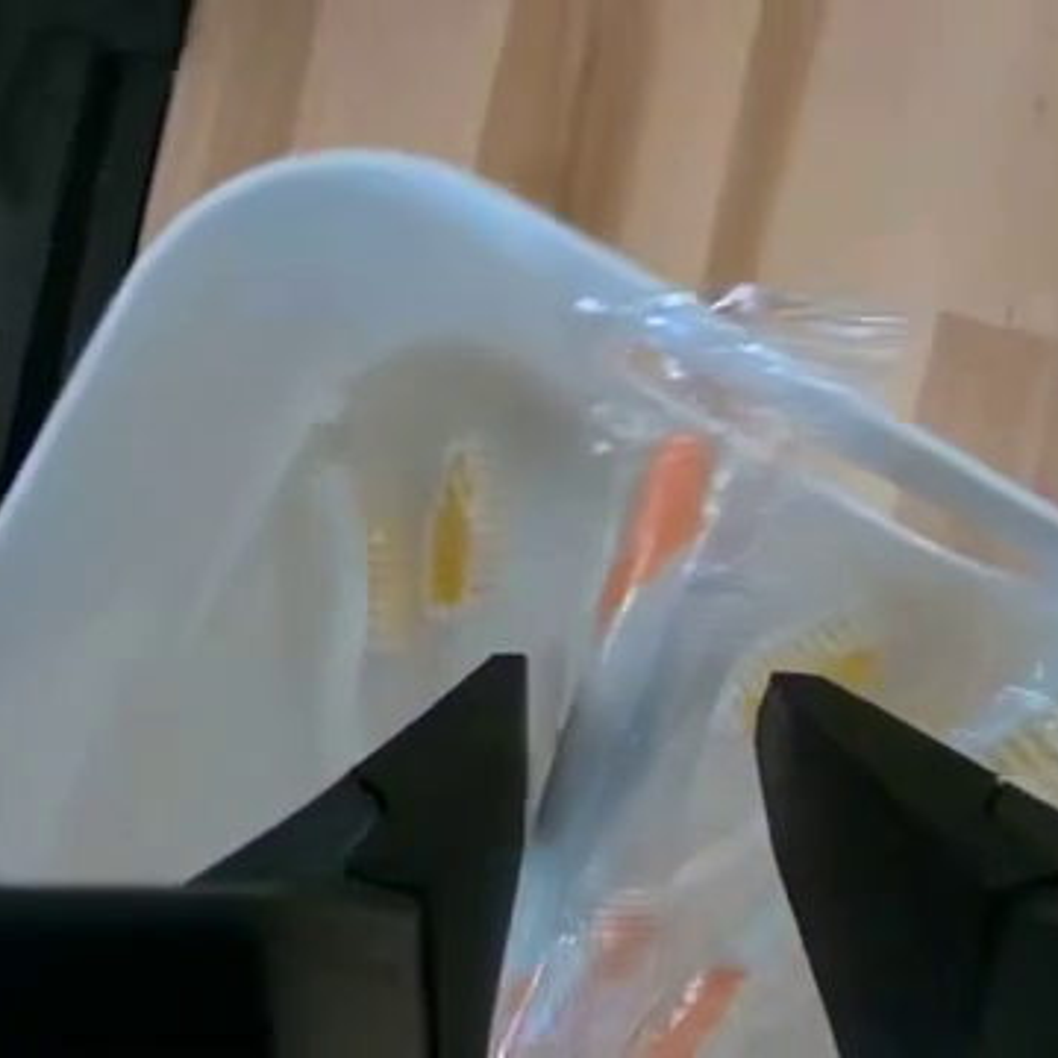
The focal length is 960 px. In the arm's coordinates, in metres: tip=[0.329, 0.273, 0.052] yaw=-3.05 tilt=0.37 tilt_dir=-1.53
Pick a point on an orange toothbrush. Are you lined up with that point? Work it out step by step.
Orange toothbrush: at (650, 530)
Where the gripper would land: (611, 642)
Offset right in the picture ≈ 0.007 m
Offset up in the picture ≈ 0.019 m
Picture right, in the arm's axes = (cos(yaw), sin(yaw)) = (cos(-3.05), sin(-3.05)) = (-0.996, -0.091)
Picture up, in the arm's axes = (-sin(yaw), cos(yaw)) = (0.091, -0.996)
Move = offset right * picture right + offset up * picture up = 0.007 * (-0.996, -0.091) + 0.019 * (0.091, -0.996) = (-0.005, -0.020) m
Target = tip + move = (0.329, 0.273) + (-0.005, -0.020) = (0.324, 0.253) m
Distance to move = sqrt((-0.005)^2 + (-0.020)^2) = 0.021 m
Lined up (within 0.02 m)? 0.021 >= 0.02, so no
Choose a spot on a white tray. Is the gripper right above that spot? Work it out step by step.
White tray: at (174, 589)
Where the gripper would land: (611, 642)
Offset right in the picture ≈ -0.075 m
Offset up in the picture ≈ 0.009 m
Picture right, in the arm's axes = (cos(yaw), sin(yaw)) = (cos(-3.05), sin(-3.05)) = (-0.996, -0.091)
Picture up, in the arm's axes = (-sin(yaw), cos(yaw)) = (0.091, -0.996)
Move = offset right * picture right + offset up * picture up = -0.075 * (-0.996, -0.091) + 0.009 * (0.091, -0.996) = (0.076, -0.002) m
Target = tip + move = (0.329, 0.273) + (0.076, -0.002) = (0.405, 0.271) m
Distance to move = sqrt(0.076^2 + (-0.002)^2) = 0.076 m
Lined up (within 0.02 m)? 0.076 >= 0.02, so no
